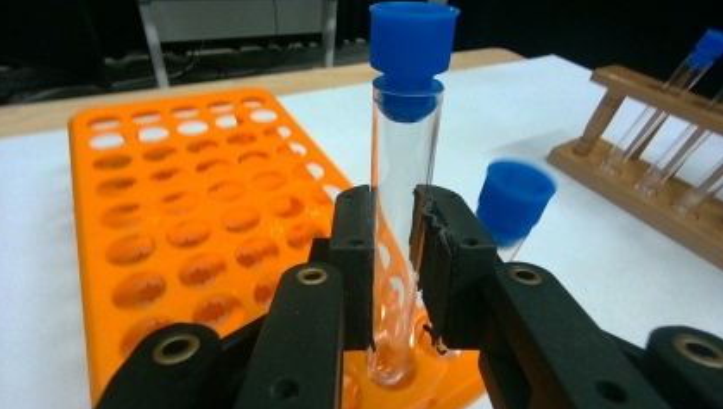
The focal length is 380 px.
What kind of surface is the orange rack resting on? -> A table with a white covering
Report the point-to-point distance between the blue cap at 413,42 and pixel 425,69. [metres] -> Close to 0.005m.
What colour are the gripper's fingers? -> The gripper's fingers are black.
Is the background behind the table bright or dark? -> The background behind the table is mostly dark.
Need depth of the orange rack at 169,195 from the camera. [metres] -> Its depth is about 0.180m.
